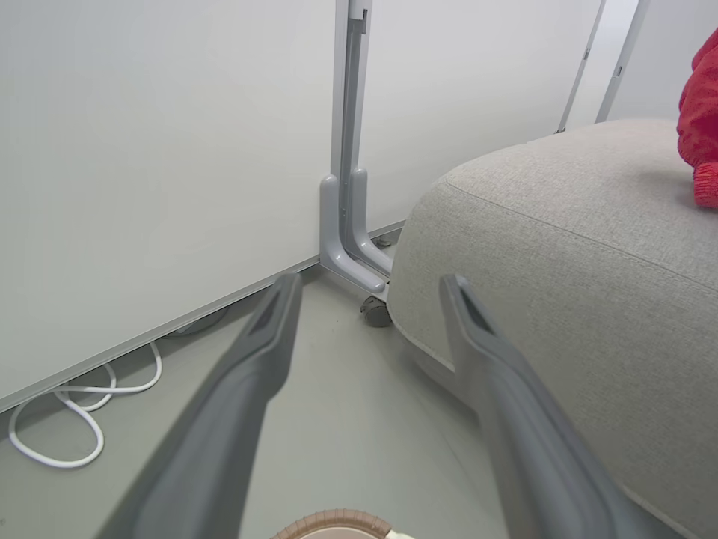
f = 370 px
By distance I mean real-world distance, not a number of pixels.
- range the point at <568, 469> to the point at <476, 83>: 95.7 centimetres
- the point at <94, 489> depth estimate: 44.5 centimetres
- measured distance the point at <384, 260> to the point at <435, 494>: 43.2 centimetres
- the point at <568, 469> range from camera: 5.0 centimetres
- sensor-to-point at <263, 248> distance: 63.6 centimetres
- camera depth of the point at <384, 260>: 76.2 centimetres
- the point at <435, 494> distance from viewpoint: 45.7 centimetres
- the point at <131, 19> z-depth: 36.8 centimetres
